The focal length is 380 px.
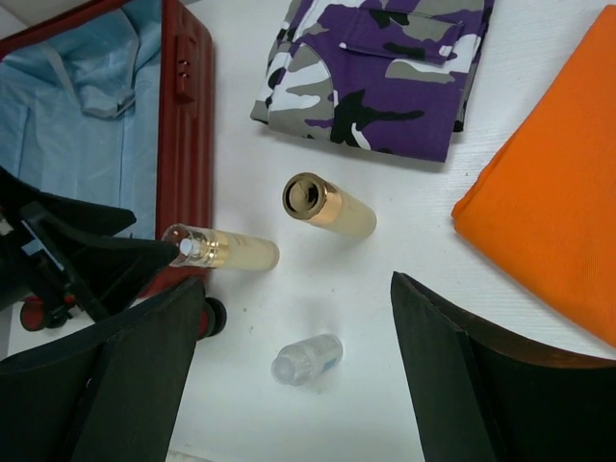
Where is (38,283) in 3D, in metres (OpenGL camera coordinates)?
(-0.184, -0.034, -0.254)

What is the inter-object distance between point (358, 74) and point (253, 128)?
17.1 cm

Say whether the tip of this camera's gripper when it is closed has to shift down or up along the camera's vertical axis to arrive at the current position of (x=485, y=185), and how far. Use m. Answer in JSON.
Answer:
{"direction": "up", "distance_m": 0.066}

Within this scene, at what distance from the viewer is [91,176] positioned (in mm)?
645

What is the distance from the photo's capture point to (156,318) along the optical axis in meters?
0.104

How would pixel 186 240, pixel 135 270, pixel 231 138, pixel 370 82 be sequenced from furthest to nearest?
pixel 231 138
pixel 370 82
pixel 186 240
pixel 135 270

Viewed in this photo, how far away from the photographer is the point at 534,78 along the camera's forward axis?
0.403 metres

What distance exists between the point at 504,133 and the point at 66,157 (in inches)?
27.50

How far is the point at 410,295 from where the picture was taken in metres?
0.121

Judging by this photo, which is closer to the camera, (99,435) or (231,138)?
(99,435)

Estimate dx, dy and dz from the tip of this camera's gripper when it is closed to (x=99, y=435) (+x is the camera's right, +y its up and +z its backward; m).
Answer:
(-0.037, -0.022, 0.073)

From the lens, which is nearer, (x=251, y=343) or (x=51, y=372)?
(x=51, y=372)

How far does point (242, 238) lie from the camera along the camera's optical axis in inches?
17.08

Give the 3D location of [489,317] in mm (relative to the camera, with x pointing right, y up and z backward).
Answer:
(188, -87, -396)

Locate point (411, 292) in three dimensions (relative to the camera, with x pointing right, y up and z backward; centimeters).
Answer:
(3.2, -1.9, -12.1)

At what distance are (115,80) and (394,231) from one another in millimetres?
521

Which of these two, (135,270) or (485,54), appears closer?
(135,270)

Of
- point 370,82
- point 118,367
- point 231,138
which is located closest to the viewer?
point 118,367

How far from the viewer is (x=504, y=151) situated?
37.1 centimetres

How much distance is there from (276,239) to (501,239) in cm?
26.9

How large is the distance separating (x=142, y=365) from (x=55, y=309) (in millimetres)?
223

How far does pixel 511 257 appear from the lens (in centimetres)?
36.5

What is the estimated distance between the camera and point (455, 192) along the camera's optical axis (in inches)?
16.64

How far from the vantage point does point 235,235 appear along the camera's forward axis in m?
0.425

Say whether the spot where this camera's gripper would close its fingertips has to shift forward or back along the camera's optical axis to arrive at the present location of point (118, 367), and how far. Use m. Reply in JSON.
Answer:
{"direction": "back", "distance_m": 0.065}

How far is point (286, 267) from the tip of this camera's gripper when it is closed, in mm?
348

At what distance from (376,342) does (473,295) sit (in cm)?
11.9
